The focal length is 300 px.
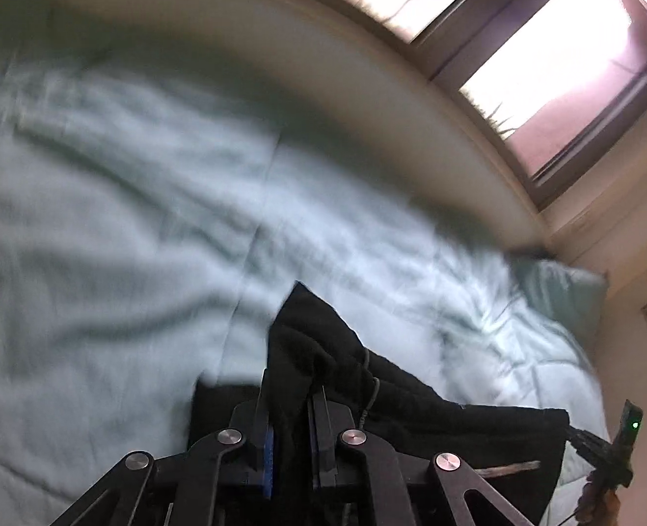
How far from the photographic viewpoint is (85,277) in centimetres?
19.9

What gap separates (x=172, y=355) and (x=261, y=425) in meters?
0.18

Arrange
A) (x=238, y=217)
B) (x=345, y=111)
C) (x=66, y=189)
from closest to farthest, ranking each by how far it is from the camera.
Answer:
(x=66, y=189) < (x=238, y=217) < (x=345, y=111)

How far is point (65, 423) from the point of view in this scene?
0.438 feet

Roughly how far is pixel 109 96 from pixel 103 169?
0.17 metres

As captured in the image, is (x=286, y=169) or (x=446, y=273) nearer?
(x=286, y=169)

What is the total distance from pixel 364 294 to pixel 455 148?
0.44 meters

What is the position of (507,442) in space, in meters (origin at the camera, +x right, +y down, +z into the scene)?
(0.136, 0.121, 0.159)

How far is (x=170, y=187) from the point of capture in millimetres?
304

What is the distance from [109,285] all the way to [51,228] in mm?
87

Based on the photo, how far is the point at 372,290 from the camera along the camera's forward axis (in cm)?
43.3

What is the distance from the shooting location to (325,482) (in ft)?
0.19

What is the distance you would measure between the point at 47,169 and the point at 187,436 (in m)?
0.31

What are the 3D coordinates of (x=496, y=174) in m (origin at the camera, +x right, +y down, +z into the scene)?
(0.432, -0.228, 0.651)

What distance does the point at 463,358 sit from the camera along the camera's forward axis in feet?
1.64

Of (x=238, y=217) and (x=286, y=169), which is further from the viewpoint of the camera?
(x=286, y=169)

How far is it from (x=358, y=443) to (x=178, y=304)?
8.80 inches

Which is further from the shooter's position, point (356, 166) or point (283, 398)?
point (356, 166)

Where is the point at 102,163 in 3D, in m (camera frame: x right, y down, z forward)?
(-0.241, -0.120, 0.262)

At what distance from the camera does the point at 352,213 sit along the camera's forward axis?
0.50m

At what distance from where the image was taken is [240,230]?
0.34 metres

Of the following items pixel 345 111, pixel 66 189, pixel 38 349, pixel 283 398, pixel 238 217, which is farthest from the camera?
pixel 345 111

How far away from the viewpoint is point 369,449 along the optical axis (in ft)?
0.23
